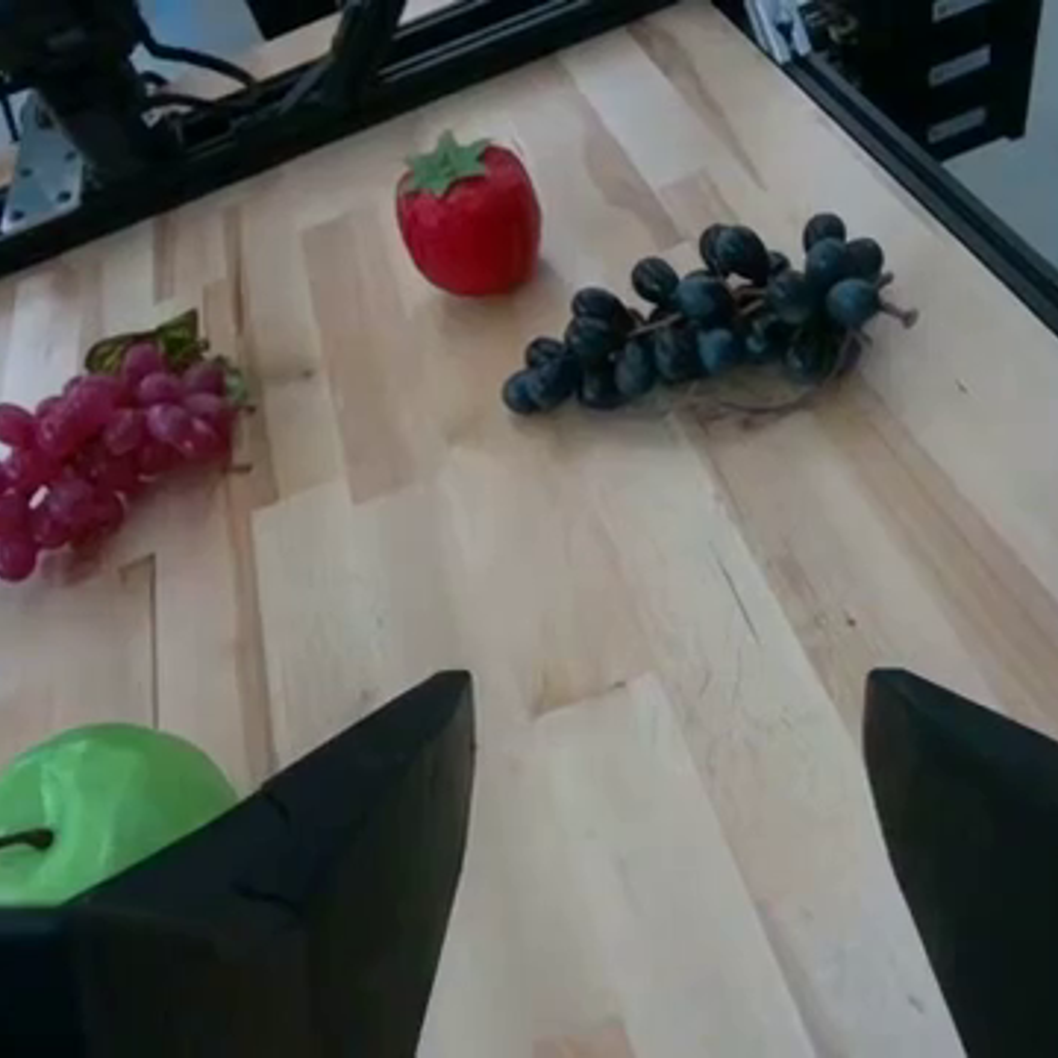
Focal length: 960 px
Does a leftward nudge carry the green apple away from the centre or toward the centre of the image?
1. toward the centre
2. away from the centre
2
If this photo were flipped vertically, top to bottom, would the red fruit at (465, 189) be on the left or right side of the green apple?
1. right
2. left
1
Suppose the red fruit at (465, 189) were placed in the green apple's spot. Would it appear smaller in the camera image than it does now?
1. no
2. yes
1
